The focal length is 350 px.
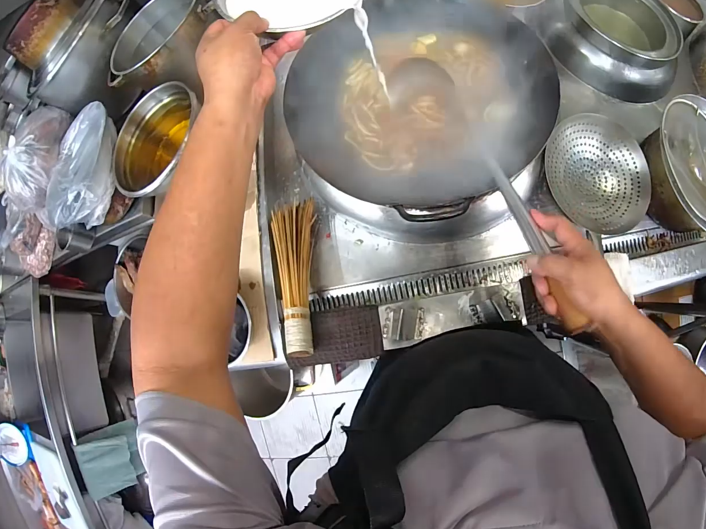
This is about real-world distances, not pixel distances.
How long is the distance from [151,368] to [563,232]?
41.1 cm

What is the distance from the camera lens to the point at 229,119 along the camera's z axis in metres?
0.261

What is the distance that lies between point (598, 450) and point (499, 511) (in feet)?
0.294

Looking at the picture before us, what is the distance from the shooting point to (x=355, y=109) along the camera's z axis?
579mm

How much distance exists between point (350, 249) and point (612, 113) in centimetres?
68.8

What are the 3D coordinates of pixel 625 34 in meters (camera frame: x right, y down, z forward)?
(0.630, -0.573, 0.511)

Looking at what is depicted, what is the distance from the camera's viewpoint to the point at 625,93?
0.560m

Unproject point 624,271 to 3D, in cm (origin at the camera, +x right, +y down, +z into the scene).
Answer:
(45.8, 1.2, 46.5)

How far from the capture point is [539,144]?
0.424m

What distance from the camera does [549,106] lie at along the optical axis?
0.440 m

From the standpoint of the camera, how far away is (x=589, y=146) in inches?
21.24

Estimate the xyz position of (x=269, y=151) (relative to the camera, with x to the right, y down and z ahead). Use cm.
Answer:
(-19.4, -25.0, 74.5)

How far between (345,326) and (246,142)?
0.417 meters

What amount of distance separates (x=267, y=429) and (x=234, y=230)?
56.26 inches

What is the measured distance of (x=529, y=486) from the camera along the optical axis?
0.172 metres

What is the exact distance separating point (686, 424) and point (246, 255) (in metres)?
0.753

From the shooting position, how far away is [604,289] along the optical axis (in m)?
0.271

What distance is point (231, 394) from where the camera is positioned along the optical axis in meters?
0.279
